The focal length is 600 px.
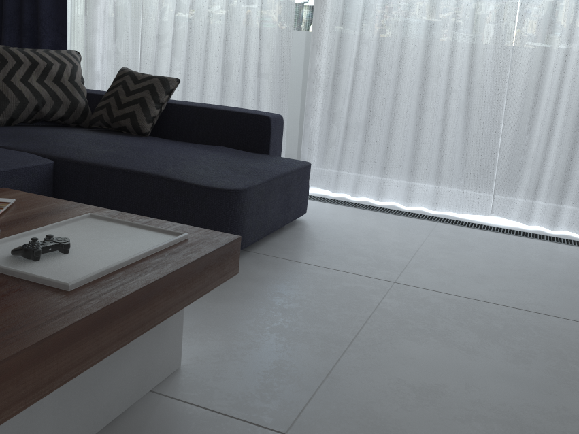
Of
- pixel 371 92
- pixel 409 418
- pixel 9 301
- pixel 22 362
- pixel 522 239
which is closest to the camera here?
pixel 22 362

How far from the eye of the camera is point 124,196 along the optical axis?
248 centimetres

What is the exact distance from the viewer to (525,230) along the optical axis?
321 cm

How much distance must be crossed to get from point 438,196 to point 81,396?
101 inches

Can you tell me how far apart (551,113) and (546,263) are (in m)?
0.89

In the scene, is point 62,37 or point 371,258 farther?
point 62,37

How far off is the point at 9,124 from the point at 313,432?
8.44 ft

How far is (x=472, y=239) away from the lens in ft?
9.70

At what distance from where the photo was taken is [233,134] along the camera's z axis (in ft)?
10.4

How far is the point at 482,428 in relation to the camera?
142cm

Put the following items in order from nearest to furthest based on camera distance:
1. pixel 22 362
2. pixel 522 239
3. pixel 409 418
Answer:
pixel 22 362 < pixel 409 418 < pixel 522 239

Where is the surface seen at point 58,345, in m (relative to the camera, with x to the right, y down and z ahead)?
(-0.37, 0.20, 0.99)

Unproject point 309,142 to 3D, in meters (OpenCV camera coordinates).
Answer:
(0.12, -0.46, 3.66)

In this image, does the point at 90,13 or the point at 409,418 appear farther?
the point at 90,13

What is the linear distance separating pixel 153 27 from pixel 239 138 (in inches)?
54.0

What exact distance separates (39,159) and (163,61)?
1.68 meters

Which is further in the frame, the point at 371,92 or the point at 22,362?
the point at 371,92

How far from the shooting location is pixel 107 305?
1090mm

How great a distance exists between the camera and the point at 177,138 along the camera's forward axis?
331 centimetres

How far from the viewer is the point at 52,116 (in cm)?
327

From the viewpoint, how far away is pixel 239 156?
9.42 ft

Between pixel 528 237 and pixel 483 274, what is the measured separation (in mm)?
766

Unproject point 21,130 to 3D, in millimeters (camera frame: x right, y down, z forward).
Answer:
(-1310, -423, 2953)
